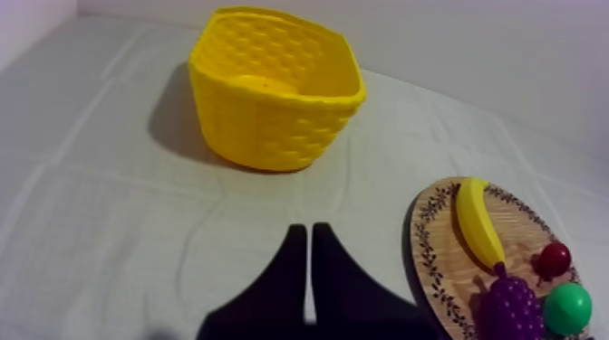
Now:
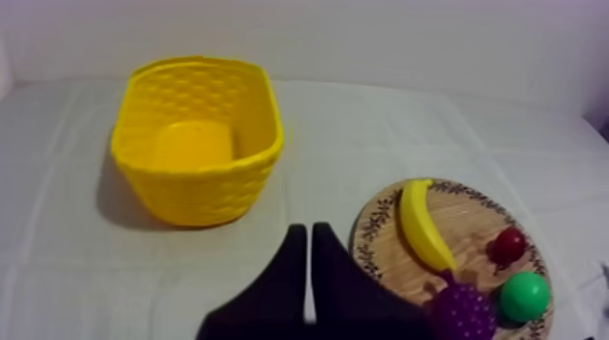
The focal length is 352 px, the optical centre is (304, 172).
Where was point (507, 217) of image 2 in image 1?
[551, 235]
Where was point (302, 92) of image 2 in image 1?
[367, 82]
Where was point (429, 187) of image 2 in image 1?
[484, 188]
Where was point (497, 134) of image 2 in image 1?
[545, 163]
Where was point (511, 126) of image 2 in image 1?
[557, 160]
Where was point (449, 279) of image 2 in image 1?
[500, 273]
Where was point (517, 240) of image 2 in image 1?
[563, 254]
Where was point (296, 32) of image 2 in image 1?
[373, 22]
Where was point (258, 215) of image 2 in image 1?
[317, 174]
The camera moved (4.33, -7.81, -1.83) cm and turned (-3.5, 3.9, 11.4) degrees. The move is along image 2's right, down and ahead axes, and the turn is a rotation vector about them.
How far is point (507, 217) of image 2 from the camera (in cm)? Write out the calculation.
Match in image 1: (551, 235)
Lens distortion: too large to triangulate
Estimated depth ≈ 50.2 cm
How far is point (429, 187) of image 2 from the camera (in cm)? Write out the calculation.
Match in image 1: (484, 188)
Lens distortion: too large to triangulate
Estimated depth ≈ 51.6 cm
